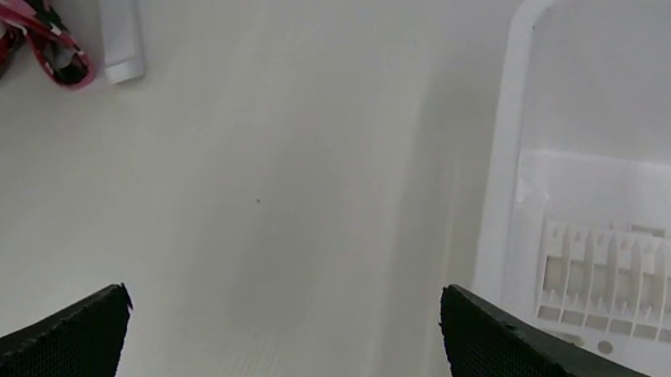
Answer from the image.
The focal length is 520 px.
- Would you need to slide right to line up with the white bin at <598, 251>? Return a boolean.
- true
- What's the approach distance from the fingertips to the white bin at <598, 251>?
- 13.2 centimetres
